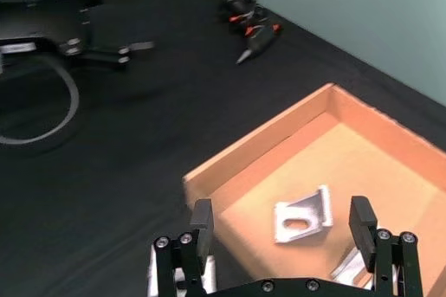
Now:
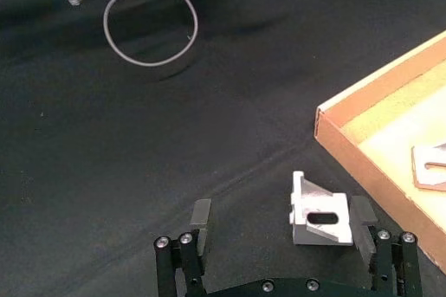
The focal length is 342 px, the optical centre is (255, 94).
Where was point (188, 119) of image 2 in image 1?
[61, 195]
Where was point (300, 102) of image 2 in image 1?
[178, 170]
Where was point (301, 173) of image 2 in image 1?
hidden
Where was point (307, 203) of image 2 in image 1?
hidden
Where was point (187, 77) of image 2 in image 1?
[66, 150]
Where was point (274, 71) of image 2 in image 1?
[155, 140]
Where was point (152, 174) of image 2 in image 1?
[13, 260]
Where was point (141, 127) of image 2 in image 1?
[7, 208]
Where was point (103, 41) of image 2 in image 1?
out of view
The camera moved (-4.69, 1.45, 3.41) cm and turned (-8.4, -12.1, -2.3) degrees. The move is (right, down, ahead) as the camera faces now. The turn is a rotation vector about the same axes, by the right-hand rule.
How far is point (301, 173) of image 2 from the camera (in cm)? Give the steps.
In image 1: hidden, so can't triangulate
Depth by eye: about 22.2 cm
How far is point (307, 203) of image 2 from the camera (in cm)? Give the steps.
In image 1: hidden, so can't triangulate
Depth by eye: about 24.1 cm
